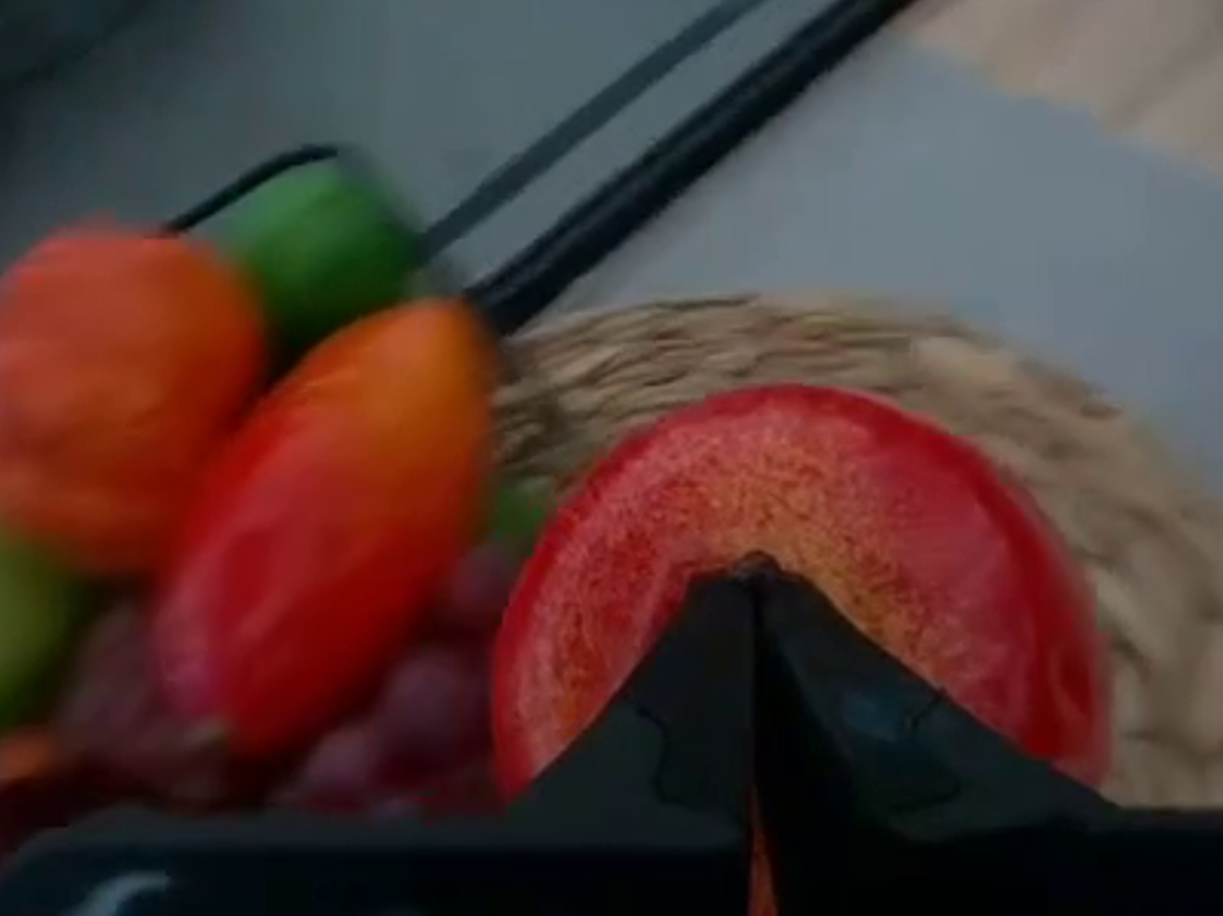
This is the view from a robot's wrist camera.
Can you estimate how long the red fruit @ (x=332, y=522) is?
0.113 m
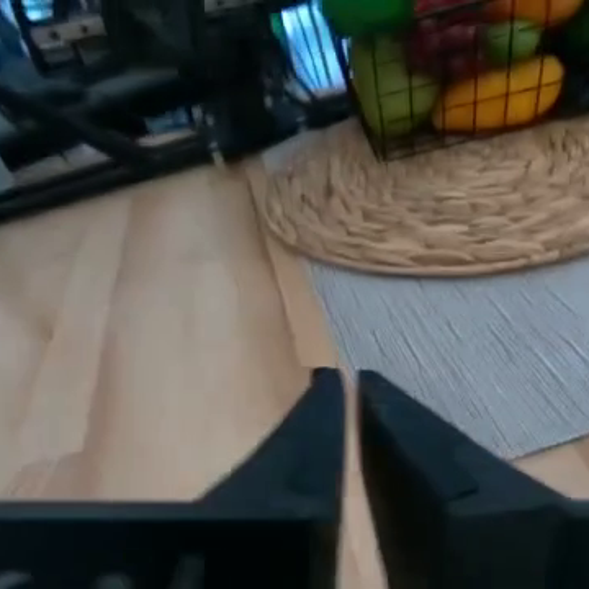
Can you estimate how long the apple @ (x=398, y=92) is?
0.084 m
